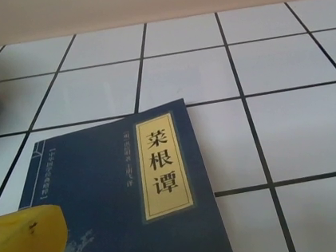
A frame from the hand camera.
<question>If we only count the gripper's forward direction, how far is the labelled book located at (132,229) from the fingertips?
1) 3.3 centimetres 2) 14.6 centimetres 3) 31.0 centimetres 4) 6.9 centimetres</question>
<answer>4</answer>
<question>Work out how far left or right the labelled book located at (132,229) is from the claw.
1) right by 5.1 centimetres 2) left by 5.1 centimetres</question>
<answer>2</answer>
